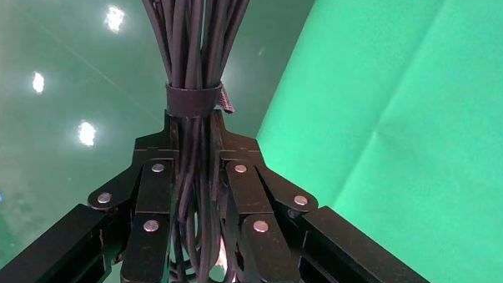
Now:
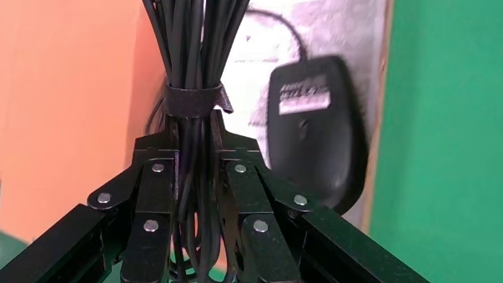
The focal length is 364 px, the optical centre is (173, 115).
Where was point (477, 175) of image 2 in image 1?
out of view
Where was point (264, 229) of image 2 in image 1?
on the gripper
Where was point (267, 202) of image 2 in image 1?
on the gripper
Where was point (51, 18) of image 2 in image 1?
out of view
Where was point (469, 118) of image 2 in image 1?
out of view
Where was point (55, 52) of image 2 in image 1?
out of view
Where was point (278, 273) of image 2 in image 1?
on the gripper
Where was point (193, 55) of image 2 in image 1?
moved
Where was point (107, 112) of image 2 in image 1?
out of view
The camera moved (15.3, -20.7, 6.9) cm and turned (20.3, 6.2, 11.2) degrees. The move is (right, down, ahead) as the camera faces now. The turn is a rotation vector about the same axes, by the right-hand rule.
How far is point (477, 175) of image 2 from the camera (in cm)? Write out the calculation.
Same point in image 1: out of view, so can't triangulate
Depth by eye ≈ 19.3 cm
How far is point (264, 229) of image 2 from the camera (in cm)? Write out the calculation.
Same point in image 1: it moves with the camera, so can't triangulate
Depth by eye ≈ 9.2 cm
